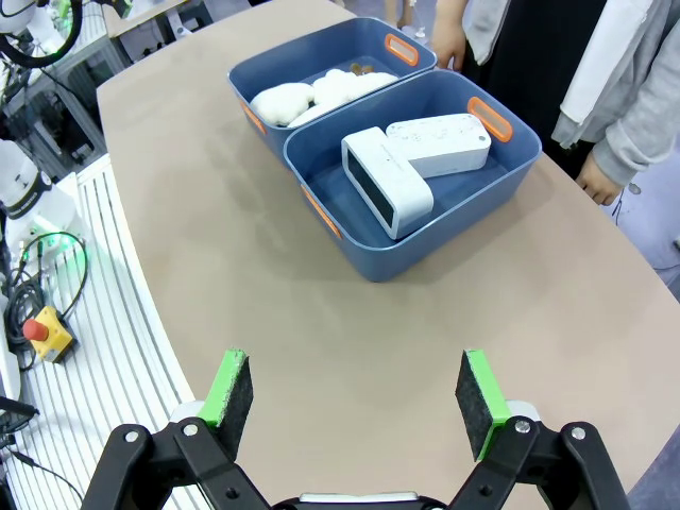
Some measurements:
Query: what is distance of point (x=289, y=309) to the camera
Result: 44.6 cm.
Query: distance from camera to the basket at (x=351, y=245)?
Result: 39.2 cm.
Query: Compute the depth of point (x=57, y=67) in camera coordinates.
Result: 121.0 cm.
Query: Need depth of point (x=444, y=387) from the camera.
Result: 39.0 cm.
Query: Estimate how far from the lens point (x=378, y=372) is.
Result: 40.4 cm.
Query: what is distance between point (x=57, y=67) and point (x=378, y=372)
Result: 180.4 cm.
Query: Now determine: point (x=598, y=264) or point (x=512, y=86), which is farther from the camera?
Result: Point (x=512, y=86).
Query: Between point (x=289, y=309) and the basket at (x=351, y=245), what's the distance?
Result: 11.4 cm.
